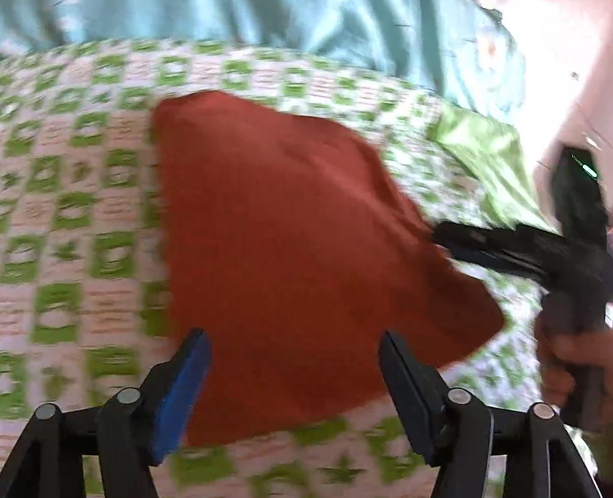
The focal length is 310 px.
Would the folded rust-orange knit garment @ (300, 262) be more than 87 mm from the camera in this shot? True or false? true
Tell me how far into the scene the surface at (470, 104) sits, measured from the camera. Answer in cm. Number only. 55.8
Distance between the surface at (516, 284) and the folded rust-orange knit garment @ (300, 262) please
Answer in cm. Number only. 29.4
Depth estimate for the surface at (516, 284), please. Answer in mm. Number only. 323
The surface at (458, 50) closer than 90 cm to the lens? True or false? true
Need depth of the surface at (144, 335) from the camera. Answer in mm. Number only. 158
